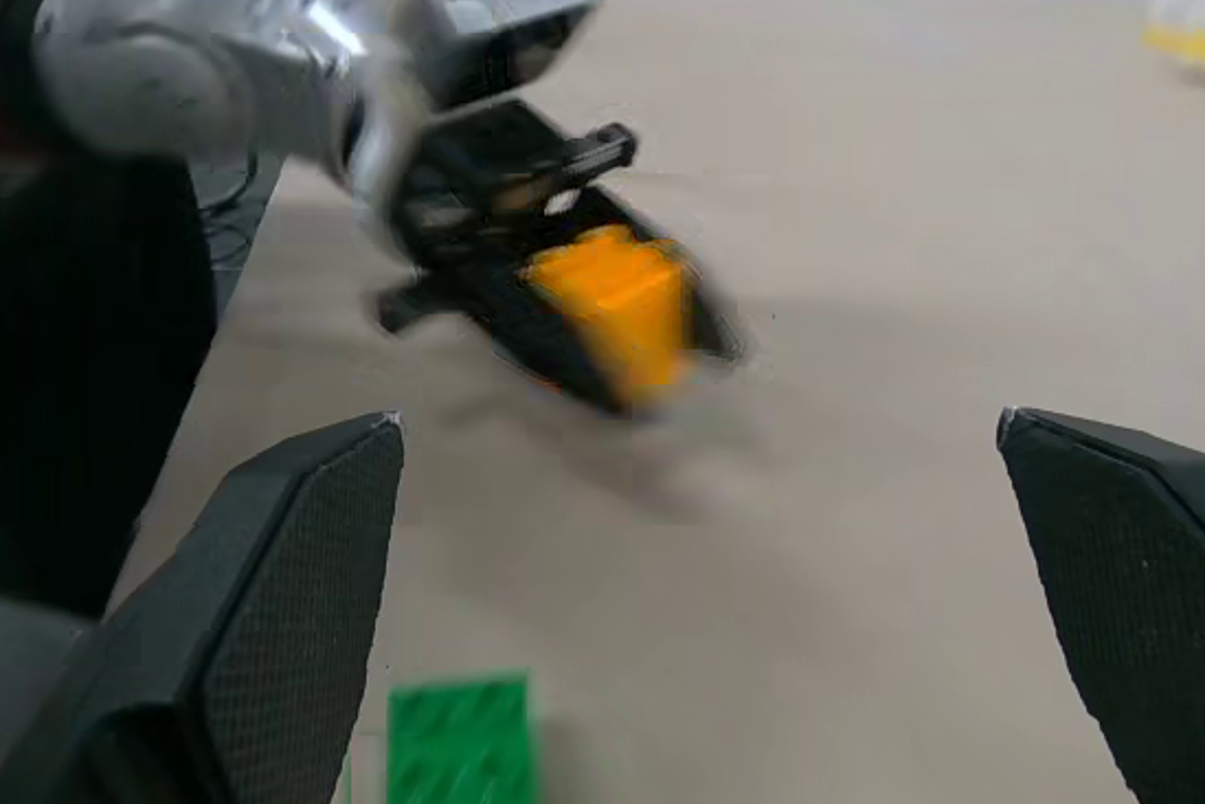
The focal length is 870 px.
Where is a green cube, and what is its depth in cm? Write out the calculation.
Position in the image: (459, 772)
Edge pixels: (387, 773), (538, 773)
Apparent span = 538 − 387 = 151 px
True span ≈ 3.0 cm
Distance from the camera = focal length × true span / apparent span = 870 × 3.0 / 151 = 17.3 cm
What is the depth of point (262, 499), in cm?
7.2
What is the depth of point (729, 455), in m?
0.281
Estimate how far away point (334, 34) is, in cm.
26.7
